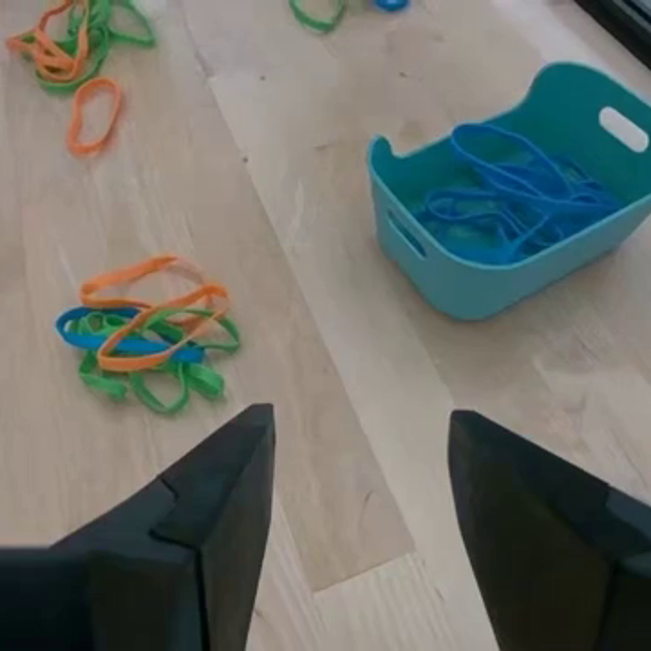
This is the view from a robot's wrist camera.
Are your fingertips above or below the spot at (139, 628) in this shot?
In the shot, the fingertips are above the spot at (139, 628).
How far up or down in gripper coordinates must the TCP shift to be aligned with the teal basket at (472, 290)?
Shift 2.3 cm down.
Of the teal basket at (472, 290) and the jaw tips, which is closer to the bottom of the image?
The jaw tips are nearer the bottom of the image than the teal basket at (472, 290).
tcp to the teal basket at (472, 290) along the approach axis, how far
16.5 cm from the fingertips.
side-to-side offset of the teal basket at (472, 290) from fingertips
It comes to 6.4 cm to the right.
